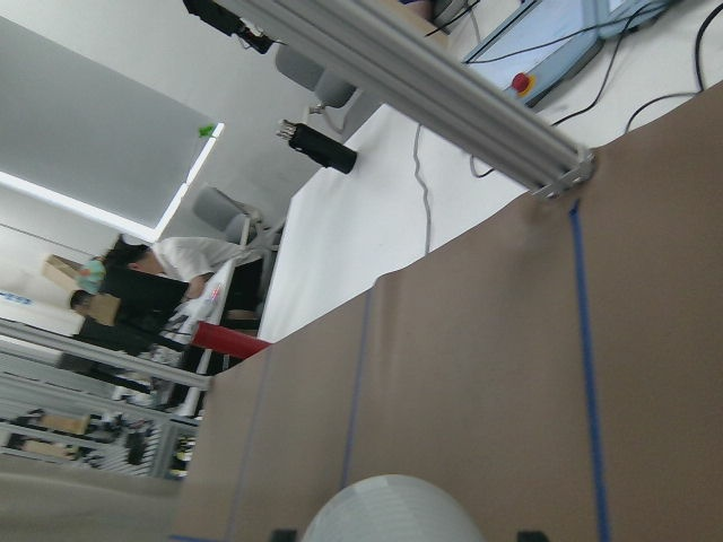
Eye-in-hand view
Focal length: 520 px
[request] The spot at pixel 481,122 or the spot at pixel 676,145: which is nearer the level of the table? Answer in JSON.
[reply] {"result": "spot at pixel 676,145"}
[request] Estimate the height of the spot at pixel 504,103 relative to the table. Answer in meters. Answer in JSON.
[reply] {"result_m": 0.134}
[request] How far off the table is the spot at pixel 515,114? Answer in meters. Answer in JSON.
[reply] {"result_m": 0.119}
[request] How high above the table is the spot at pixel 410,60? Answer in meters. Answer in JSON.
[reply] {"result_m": 0.238}
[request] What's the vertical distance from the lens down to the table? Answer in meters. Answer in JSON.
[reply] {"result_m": 0.402}
